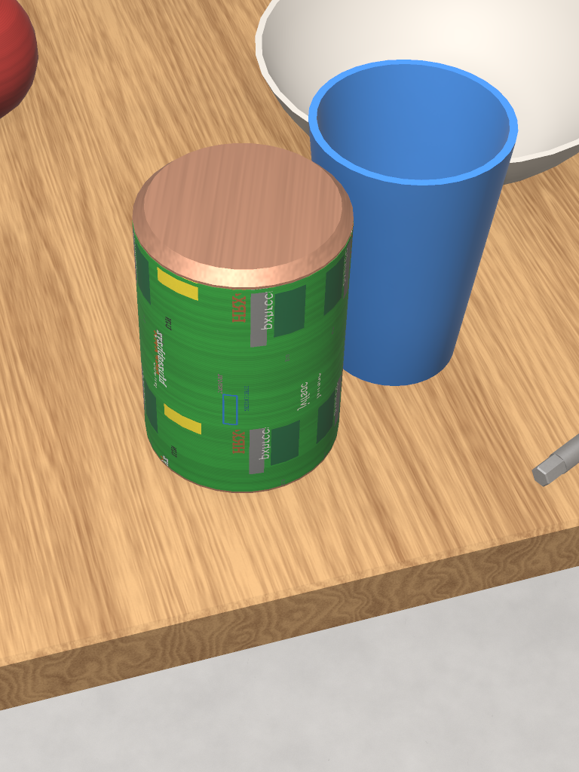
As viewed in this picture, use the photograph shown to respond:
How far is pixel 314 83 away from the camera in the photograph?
2.347ft

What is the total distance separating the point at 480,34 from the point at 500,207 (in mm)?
115

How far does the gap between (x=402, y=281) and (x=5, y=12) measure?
245 mm

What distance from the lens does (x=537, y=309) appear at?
0.632 m

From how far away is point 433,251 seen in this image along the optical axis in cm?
53.9

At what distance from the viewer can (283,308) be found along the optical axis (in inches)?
19.31

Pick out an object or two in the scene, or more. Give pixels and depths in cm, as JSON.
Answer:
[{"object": "cup", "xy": [412, 219], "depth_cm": 52.5}]

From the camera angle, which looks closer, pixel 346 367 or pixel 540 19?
pixel 346 367

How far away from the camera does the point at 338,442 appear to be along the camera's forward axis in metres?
0.578

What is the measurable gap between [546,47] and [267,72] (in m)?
0.151

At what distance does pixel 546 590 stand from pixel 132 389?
3.177ft

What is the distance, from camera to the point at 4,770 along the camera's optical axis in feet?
4.387

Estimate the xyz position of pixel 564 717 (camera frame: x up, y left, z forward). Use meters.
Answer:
(-0.304, -0.252, 1.389)

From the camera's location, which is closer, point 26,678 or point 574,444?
point 26,678

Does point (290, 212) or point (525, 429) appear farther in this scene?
point (525, 429)

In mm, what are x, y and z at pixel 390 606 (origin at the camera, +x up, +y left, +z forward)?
(-81, -37, 554)

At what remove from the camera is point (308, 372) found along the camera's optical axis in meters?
0.520

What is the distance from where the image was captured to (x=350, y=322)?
57.9 centimetres
